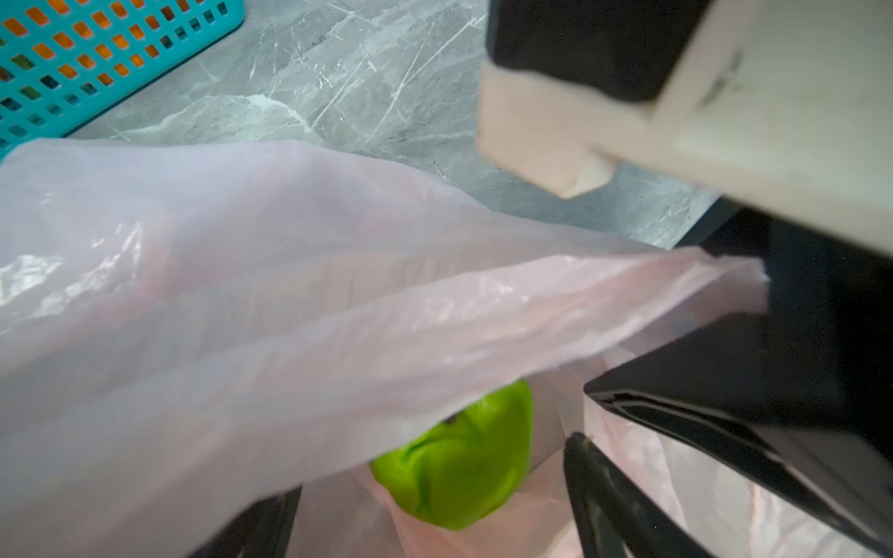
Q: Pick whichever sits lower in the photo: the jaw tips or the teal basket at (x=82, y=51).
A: In the photo, the jaw tips appear lower than the teal basket at (x=82, y=51).
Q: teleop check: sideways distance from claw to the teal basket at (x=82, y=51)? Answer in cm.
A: I need to move sideways to line up with the teal basket at (x=82, y=51), and the move is 19.9 cm left.
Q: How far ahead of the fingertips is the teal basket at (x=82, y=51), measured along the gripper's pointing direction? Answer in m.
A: Looking down the gripper's axis, the fingertips are behind the teal basket at (x=82, y=51) by 0.153 m.
